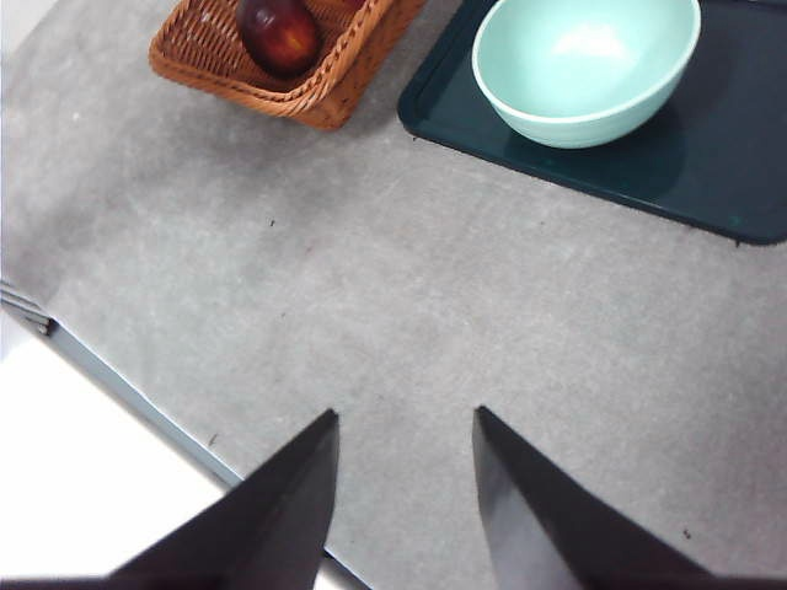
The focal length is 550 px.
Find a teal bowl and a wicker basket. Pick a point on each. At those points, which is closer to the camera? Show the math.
Teal bowl: pixel (574, 73), depth: about 36.6 cm
Wicker basket: pixel (198, 52), depth: about 46.7 cm
Depths: 36.6 < 46.7
Closer to the camera: teal bowl
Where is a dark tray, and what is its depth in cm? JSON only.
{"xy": [703, 166], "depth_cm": 31.2}
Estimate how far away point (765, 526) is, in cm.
24.3
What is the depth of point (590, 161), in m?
0.338
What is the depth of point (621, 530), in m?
0.075
